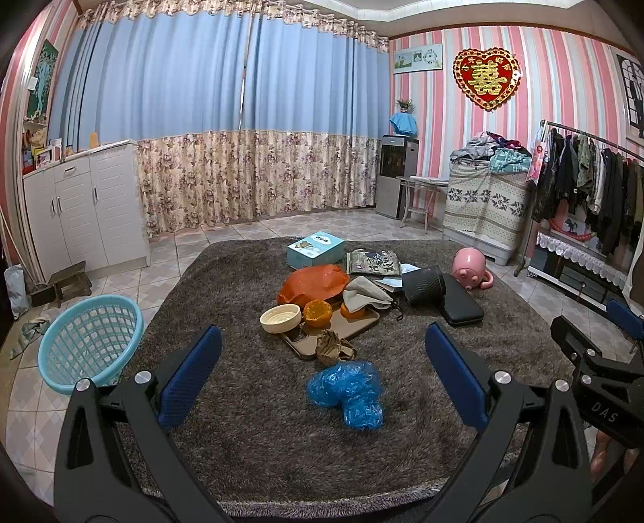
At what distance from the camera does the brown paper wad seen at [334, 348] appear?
The depth is 11.1 in.

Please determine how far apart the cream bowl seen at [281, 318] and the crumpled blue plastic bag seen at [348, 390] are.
Approximately 6.5 in.

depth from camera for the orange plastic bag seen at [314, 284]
Its depth is about 15.9 in.

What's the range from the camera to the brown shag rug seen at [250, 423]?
It's roughly 8.2 in from the lens.

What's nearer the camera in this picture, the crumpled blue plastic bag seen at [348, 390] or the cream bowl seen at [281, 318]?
The crumpled blue plastic bag is closer.

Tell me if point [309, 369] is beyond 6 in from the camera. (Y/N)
Y.

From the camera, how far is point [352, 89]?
About 97.5 in from the camera.

